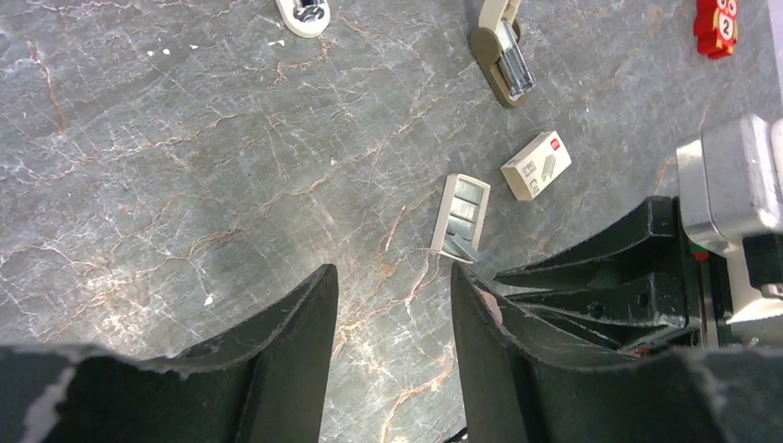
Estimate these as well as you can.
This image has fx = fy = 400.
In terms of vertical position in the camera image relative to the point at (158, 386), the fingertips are further up.
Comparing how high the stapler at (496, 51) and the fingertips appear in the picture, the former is higher.
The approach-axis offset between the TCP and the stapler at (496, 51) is 18.9 cm.
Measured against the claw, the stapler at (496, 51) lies right.
